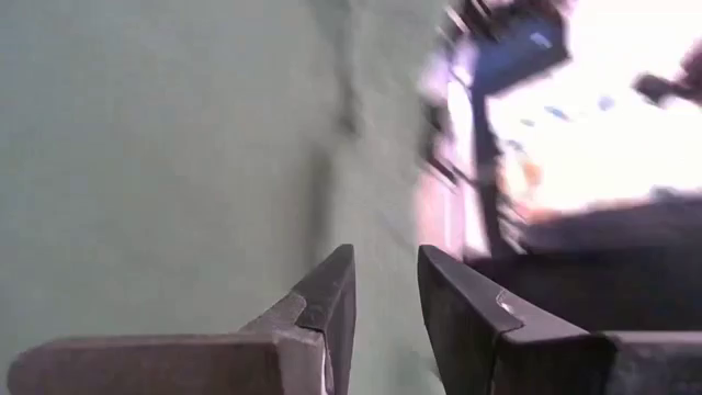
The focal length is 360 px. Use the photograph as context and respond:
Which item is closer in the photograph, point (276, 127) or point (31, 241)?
point (31, 241)

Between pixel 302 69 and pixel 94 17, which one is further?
pixel 302 69

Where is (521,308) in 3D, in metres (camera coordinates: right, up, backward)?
(0.031, -0.020, -0.066)

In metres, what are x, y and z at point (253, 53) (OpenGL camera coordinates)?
(-0.081, 0.120, -0.288)

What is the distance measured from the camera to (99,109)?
0.196 metres

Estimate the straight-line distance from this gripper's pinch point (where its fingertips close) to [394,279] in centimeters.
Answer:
25.0

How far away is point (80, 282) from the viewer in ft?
0.564

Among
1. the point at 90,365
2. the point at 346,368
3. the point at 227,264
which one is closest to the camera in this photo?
the point at 90,365

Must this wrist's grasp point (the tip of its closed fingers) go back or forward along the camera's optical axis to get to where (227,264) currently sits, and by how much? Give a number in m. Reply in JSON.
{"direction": "forward", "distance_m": 0.119}

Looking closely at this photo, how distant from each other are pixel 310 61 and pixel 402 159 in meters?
0.151

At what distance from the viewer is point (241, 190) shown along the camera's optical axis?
24.9 centimetres

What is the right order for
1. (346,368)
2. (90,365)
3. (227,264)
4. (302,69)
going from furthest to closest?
(302,69) > (227,264) > (346,368) > (90,365)

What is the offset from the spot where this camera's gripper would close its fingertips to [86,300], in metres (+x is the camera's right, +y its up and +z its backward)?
(-0.141, -0.029, -0.062)

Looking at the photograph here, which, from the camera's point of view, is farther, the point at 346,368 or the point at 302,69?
the point at 302,69

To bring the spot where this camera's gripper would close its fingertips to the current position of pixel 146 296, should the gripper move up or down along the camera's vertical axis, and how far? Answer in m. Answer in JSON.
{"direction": "down", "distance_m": 0.033}

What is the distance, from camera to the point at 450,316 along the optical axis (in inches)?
3.10

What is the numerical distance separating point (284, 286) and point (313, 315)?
0.658 ft

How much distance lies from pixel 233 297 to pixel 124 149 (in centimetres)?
10.8

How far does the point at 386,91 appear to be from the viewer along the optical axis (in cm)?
42.7

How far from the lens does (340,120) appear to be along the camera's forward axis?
35.0cm

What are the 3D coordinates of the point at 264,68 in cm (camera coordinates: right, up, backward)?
(-7.4, 10.9, -29.2)

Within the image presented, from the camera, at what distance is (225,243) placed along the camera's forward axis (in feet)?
0.758

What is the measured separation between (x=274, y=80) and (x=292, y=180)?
8.7cm

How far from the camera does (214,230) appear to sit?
228 millimetres

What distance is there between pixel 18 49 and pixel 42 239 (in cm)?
9.6

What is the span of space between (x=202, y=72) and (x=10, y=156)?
12.2 centimetres

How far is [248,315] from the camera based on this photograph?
23.0cm
